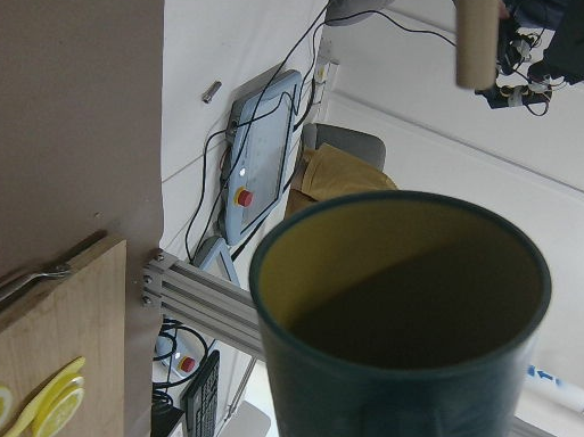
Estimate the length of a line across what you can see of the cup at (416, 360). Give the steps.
Physical size ≈ 6.0 cm
Edges: (266, 360), (527, 360)
Apparent size = 527 - 266 = 261 px
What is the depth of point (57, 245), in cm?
46.2
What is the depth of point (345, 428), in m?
0.116
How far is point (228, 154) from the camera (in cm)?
89.8
